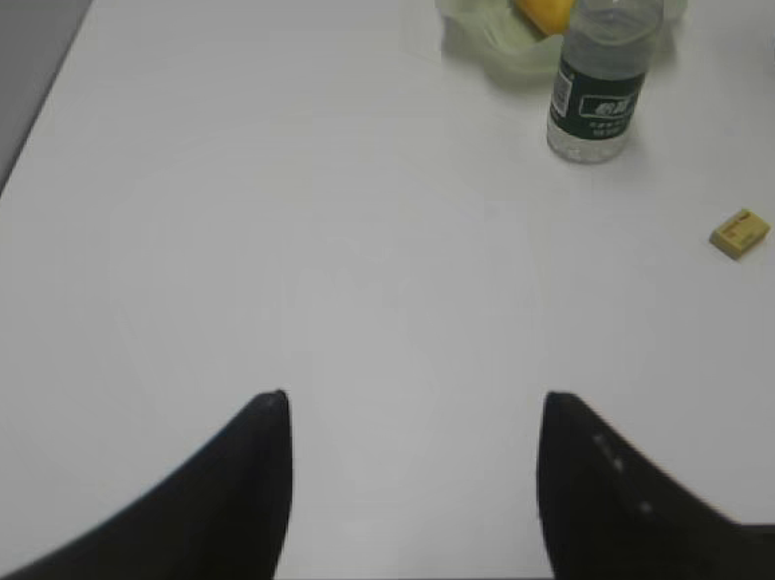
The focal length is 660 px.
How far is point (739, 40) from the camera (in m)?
0.57
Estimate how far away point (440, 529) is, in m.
0.34
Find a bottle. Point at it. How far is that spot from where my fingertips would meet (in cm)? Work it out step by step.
Where the fingertips would meet: pixel (413, 458), depth ~ 12.0 cm
Bottle: pixel (617, 12), depth ~ 40.3 cm
Forward = object depth - fingertip depth = 40.3 - 12.0 = 28.3 cm
Right of the fingertips ~ 13.0 cm
Down from the fingertips ~ -18.8 cm
Distance = sqrt(forward**2 + right**2 + down**2) = sqrt(28.3**2 + 13.0**2 + (-18.8)**2) = 36.4 cm
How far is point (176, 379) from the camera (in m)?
0.40
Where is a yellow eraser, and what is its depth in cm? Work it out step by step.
Location: (744, 229)
Opposite edges: (720, 249), (759, 219)
Size in the image = sqrt((759 - 720)**2 + (249 - 219)**2) = 49 px
True size ~ 3.3 cm
Distance = focal length * true size / size in the image = 660 * 3.3 / 49 = 44.4 cm
